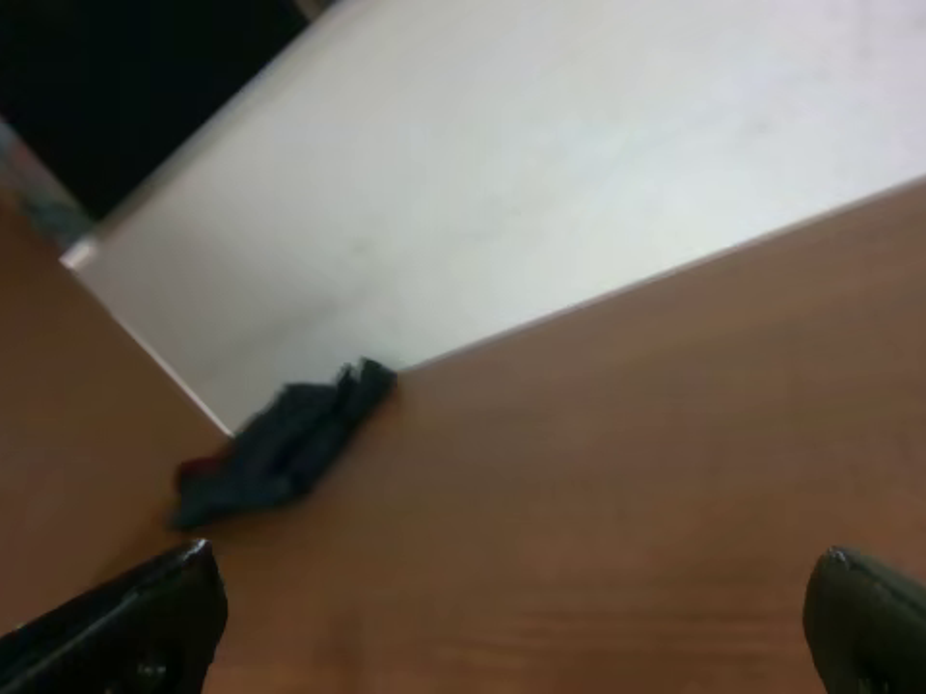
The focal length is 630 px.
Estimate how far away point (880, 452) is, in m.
0.319
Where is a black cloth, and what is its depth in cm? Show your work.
Position in the image: (274, 461)
Opposite edges: (181, 527), (387, 370)
Apparent span = sqrt((387 - 181)**2 + (527 - 370)**2) = 259 px
Real span ~ 32.8 cm
Distance from the camera = focal length * real span / apparent span = 630 * 32.8 / 259 = 79.8 cm
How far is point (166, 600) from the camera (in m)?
0.079
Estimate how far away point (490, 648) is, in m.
0.357
